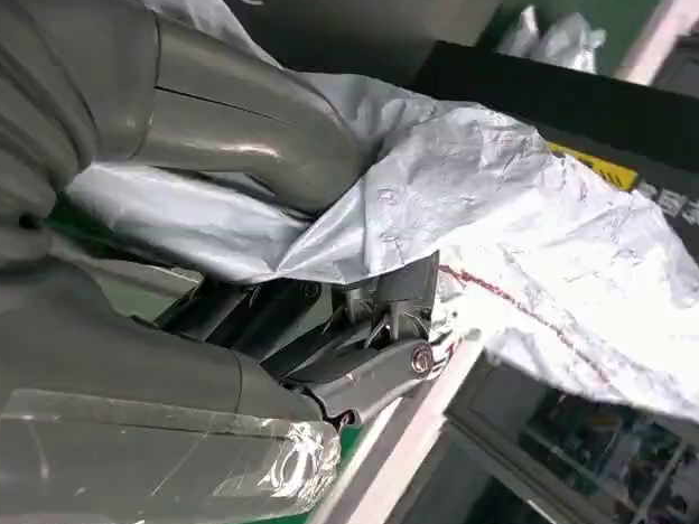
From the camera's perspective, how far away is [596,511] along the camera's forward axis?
1.948m

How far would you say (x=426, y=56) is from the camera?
1.264ft

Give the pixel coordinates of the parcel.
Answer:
(538,252)

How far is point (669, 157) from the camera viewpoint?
248mm

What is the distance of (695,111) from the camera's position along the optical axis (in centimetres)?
24.7

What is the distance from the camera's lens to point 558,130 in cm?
29.3

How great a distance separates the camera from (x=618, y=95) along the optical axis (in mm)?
276

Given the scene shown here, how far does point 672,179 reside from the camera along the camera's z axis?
24.4 cm

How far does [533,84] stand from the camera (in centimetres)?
31.4
